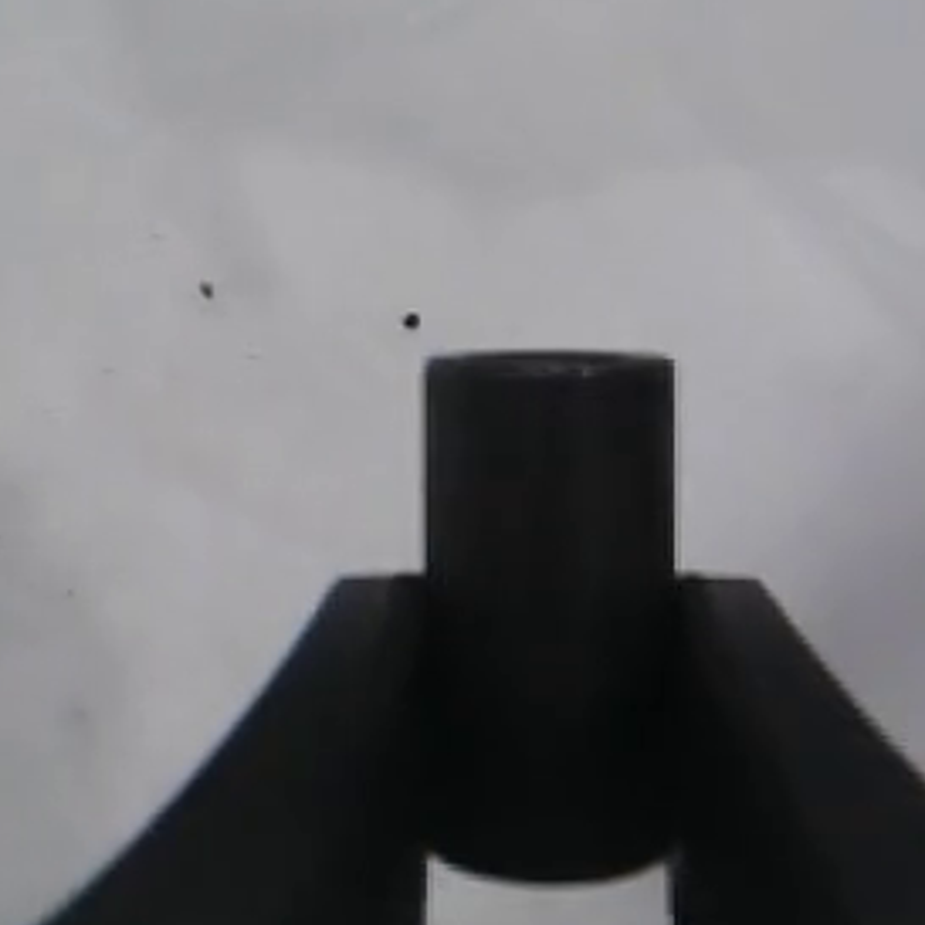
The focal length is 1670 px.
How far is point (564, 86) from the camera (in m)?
0.368
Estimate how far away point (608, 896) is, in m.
0.259
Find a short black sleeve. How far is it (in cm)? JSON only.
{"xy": [553, 604], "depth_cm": 10.6}
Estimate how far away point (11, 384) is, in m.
0.265
